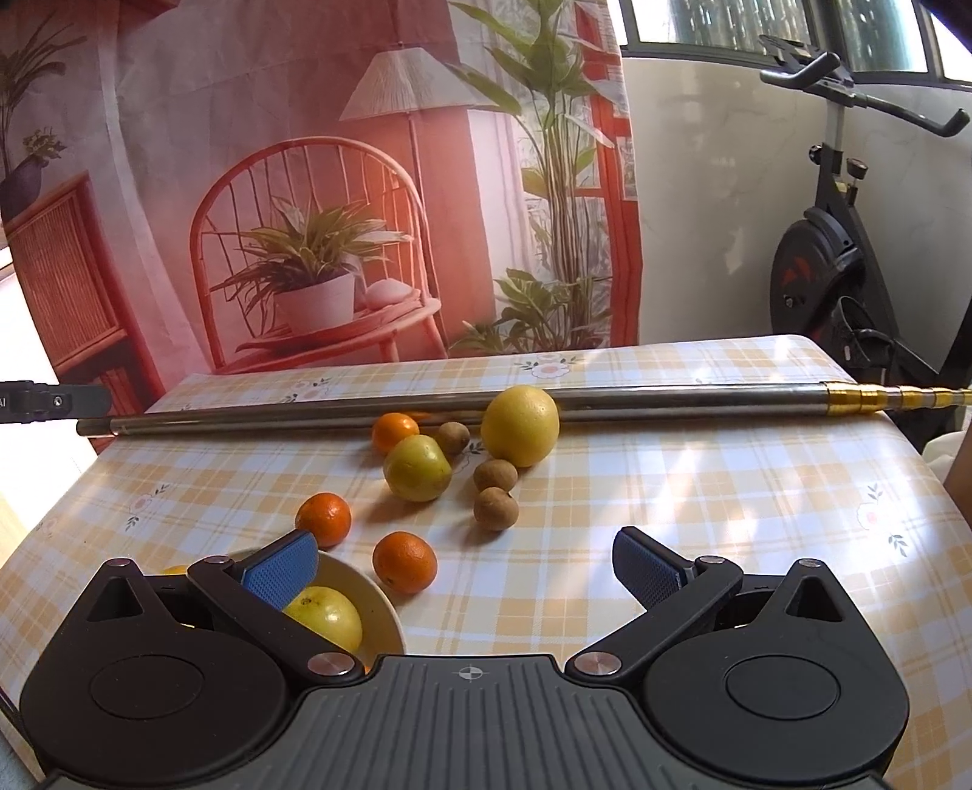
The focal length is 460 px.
farther one between the smooth yellow-green round fruit at (417,467) and the small orange at (403,561): the smooth yellow-green round fruit
lens-to-long metal pole at (669,401) distance: 33.2 centimetres
the smooth yellow-green round fruit at (417,467) width (real): 4.4 centimetres
distance from camera to the big yellow fruit at (521,420): 30.9 centimetres
required jaw opening for the big yellow fruit at (521,420): 5.3 centimetres
